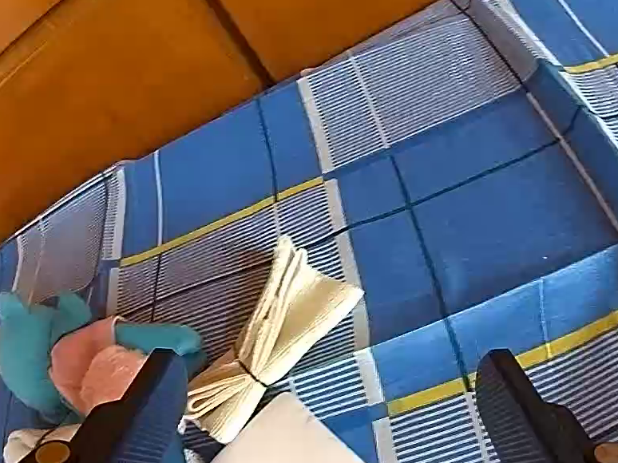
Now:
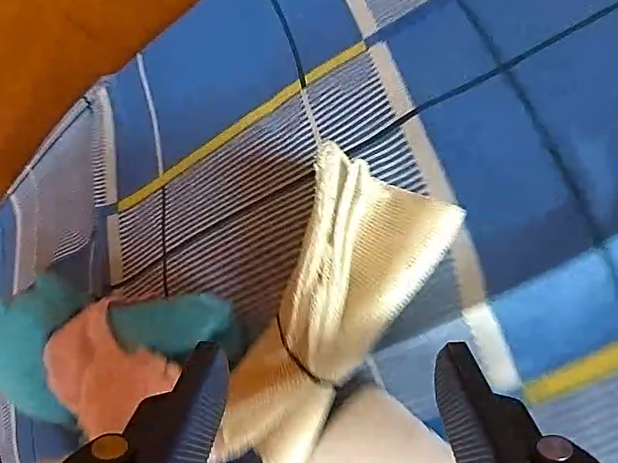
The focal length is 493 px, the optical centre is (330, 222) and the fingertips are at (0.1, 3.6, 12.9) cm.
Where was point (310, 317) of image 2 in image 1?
[256, 340]
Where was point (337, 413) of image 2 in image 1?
[263, 407]
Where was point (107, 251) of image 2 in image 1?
[106, 293]
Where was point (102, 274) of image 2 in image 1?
[100, 309]
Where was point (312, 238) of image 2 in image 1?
[265, 291]
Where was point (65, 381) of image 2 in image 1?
[66, 373]
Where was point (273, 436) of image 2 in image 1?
[220, 413]
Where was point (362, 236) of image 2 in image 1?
[296, 301]
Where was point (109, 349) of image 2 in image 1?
[112, 350]
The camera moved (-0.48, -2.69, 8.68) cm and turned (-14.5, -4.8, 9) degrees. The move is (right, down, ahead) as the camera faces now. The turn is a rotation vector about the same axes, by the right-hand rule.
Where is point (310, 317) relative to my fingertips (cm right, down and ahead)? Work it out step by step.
Same point in image 1: (256, 340)
Lens distortion: small
Corrected for the turn = (256, 340) rotated by (14.5, 4.8, -9) degrees = (308, 220)
Disparity in y = 220 - 317 = -97 px
Pixels from centre = 220 - 222 = -2 px
Depth = (focal length * move down - pixels from centre * move ahead) / disparity = (493 * (-2.69) - (-2) * 8.68) / (-97) = (-1326.17 - (-17.36)) / (-97) = -1308.81 / (-97) = 13.5 cm
Right of the camera = (x - centre x) * depth / focal length = (310 - 330) * 13.5 / 493 = -0.5 cm
Down from the camera = (y - centre y) * depth / focal length = (317 - 222) * 13.5 / 493 = 2.6 cm
From the fingertips = (right, down, depth) - fingertips = (-0.5, 2.6, 13.5) - (0.1, 3.6, 12.9) = (-0.6, -1.0, 0.6) cm
Between the fingers? maybe
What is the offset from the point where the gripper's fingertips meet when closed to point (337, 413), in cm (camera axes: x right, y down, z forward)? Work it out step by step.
Same point in image 1: (263, 407)
Lens distortion: small
Corrected for the turn = (263, 407) rotated by (14.5, 4.8, -9) degrees = (326, 279)
Disparity in y = 279 - 413 = -134 px
Pixels from centre = 279 - 222 = 57 px
Depth = (focal length * move down - pixels from centre * move ahead) / disparity = (493 * (-2.69) - 57 * 8.68) / (-134) = (-1326.17 - 494.76) / (-134) = -1820.93 / (-134) = 13.6 cm
Right of the camera ≈ 0.2 cm
Down from the camera ≈ 5.6 cm
From the fingertips = (right, down, depth) - fingertips = (0.2, 5.6, 13.6) - (0.1, 3.6, 12.9) = (0.1, 2.0, 0.7) cm
Between the fingers? no
